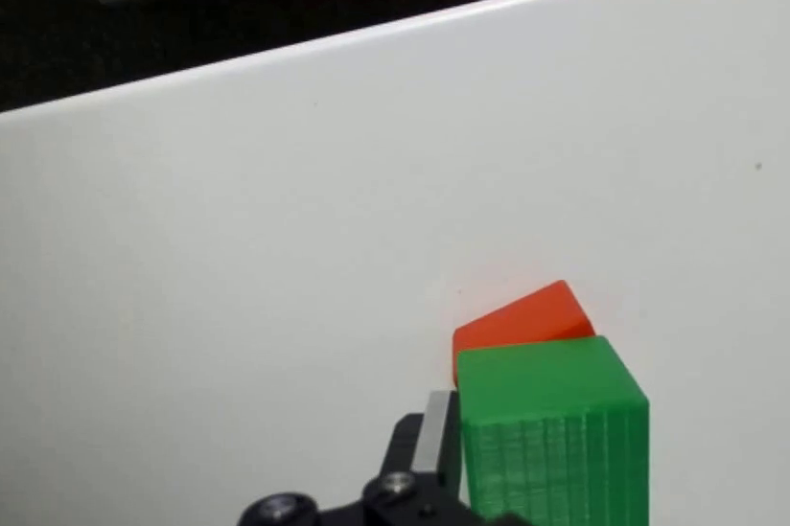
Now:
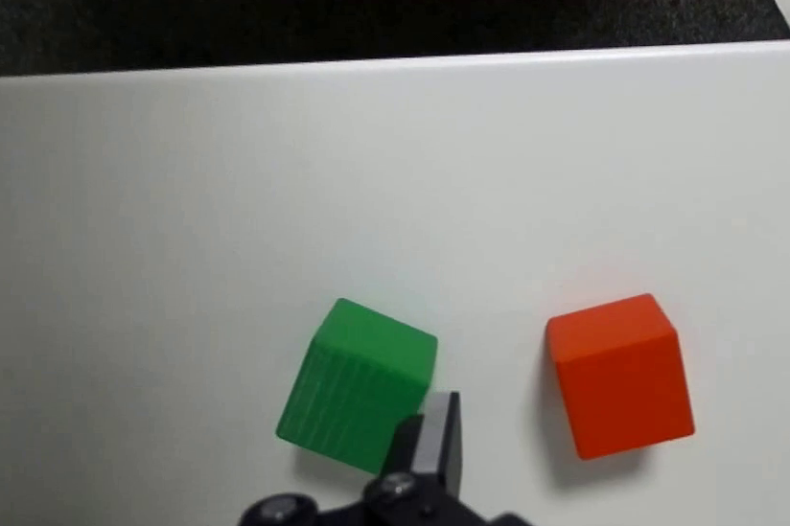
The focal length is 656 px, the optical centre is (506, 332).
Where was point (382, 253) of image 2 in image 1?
[244, 293]
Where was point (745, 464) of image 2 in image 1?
[714, 450]
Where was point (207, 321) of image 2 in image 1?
[62, 409]
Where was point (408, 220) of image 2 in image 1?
[266, 250]
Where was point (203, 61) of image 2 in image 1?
hidden
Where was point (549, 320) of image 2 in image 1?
[456, 332]
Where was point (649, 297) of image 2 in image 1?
[562, 284]
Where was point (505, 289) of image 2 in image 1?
[397, 307]
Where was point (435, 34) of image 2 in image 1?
hidden
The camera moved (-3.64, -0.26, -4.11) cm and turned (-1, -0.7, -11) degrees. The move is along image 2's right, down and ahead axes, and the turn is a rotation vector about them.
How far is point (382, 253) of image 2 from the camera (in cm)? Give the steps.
In image 1: (244, 293)
Lens distortion: small
Corrected for the turn = (244, 293) rotated by (1, 0.7, 11) degrees = (266, 233)
Disparity in x = 266 - 382 = -116 px
Pixels from centre = 266 - 506 = -240 px
Depth = (focal length * move right - pixels from centre * move ahead) / disparity = (656 * (-3.64) - (-240) * (-4.11)) / (-116) = (-2387.84 - 986.4) / (-116) = -3374.24 / (-116) = 29.1 cm
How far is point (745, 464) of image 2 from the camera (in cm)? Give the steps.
In image 1: (714, 450)
Lens distortion: small
Corrected for the turn = (714, 450) rotated by (1, 0.7, 11) degrees = (697, 477)
Disparity in x = 697 - 745 = -48 px
Pixels from centre = 697 - 506 = 191 px
Depth = (focal length * move right - pixels from centre * move ahead) / disparity = (656 * (-3.64) - 191 * (-4.11)) / (-48) = (-2387.84 - (-785.01)) / (-48) = -1602.83 / (-48) = 33.4 cm
